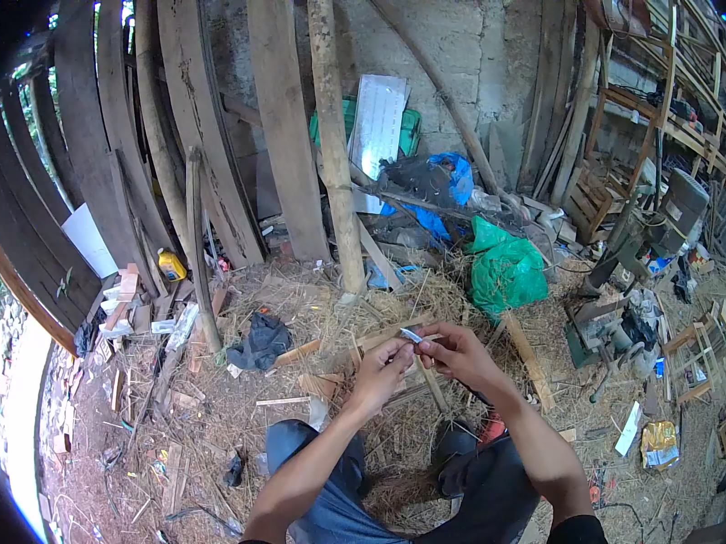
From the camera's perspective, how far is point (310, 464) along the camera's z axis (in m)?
0.303

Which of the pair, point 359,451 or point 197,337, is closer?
point 359,451

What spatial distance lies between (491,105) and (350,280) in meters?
1.183

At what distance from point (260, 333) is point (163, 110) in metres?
1.224

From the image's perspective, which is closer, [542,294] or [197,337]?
[542,294]

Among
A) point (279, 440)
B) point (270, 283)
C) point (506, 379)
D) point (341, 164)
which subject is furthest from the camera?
point (270, 283)

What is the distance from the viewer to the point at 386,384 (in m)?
0.333

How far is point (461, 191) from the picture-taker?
1.185 meters

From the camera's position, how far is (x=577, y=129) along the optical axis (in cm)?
102.4

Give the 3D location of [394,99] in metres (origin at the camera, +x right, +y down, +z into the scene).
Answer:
(0.131, -0.806, 1.117)

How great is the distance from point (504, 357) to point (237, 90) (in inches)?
62.51

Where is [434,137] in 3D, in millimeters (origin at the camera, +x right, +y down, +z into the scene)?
(377, -738, 1361)

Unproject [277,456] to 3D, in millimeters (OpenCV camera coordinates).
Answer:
(-138, 282, 350)

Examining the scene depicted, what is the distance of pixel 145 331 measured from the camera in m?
1.020

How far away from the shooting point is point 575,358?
30.02 inches

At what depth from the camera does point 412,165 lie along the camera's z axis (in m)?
1.089

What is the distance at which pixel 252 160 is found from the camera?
1.276 m

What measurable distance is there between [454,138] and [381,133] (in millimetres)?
464

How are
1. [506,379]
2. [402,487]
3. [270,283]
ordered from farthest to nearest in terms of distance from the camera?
1. [270,283]
2. [402,487]
3. [506,379]

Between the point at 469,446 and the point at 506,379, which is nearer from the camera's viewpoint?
the point at 506,379

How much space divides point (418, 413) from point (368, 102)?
127.9 centimetres

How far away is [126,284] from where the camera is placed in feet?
3.474

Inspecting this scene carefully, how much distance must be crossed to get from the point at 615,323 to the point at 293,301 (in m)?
1.223
